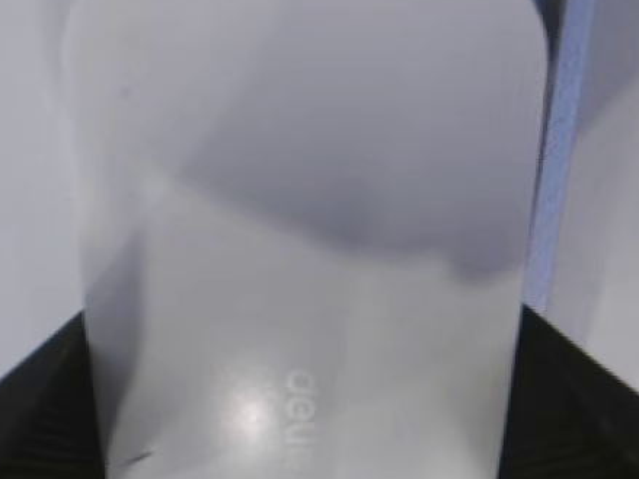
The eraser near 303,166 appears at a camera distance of 4 inches.
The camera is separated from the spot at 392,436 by 4 inches.
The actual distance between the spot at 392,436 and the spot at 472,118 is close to 2 inches.
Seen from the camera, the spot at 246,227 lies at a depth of 4 inches.
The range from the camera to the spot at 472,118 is 3 inches.
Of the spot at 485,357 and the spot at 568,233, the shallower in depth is the spot at 485,357.
